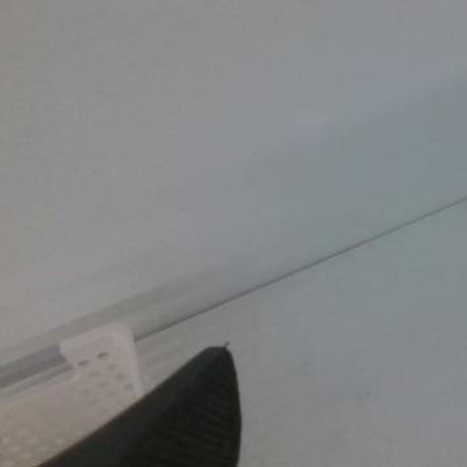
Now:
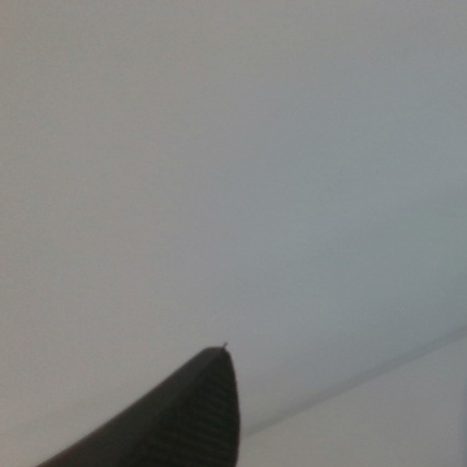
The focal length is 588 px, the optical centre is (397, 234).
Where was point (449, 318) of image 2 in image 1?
[428, 202]
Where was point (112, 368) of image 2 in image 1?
[125, 248]
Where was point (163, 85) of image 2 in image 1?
out of view
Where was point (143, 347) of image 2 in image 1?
[153, 230]
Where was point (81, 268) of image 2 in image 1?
[94, 158]
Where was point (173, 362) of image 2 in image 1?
[180, 242]
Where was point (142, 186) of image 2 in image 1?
[149, 80]
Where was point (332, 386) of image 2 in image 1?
[321, 263]
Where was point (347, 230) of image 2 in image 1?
[340, 122]
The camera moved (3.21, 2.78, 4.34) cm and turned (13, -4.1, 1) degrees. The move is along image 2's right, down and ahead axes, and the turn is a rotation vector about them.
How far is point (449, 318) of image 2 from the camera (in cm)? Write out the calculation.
Same point in image 1: (428, 202)
Lens distortion: small
Without the rotation = (428, 202) rotated by (-13, 4.1, -1) degrees = (472, 336)
Shift in x = 472 - 449 = 23 px
Pixels from centre = 472 - 397 = 75 px
Depth = (focal length · move right - pixels from centre · move ahead) / shift = (588 · 3.21 - 75 · 4.34) / 23 = (1887.48 - 325.5) / 23 = 1561.98 / 23 = 67.9 cm
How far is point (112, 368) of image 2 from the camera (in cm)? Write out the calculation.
Same point in image 1: (125, 248)
Lens distortion: small
Without the rotation = (125, 248) rotated by (-13, 4.1, -1) degrees = (168, 387)
Shift in x = 168 - 112 = 56 px
Pixels from centre = 168 - 397 = -229 px
Depth = (focal length · move right - pixels from centre · move ahead) / shift = (588 · 3.21 - (-229) · 4.34) / 56 = (1887.48 - (-993.86)) / 56 = 2881.34 / 56 = 51.5 cm
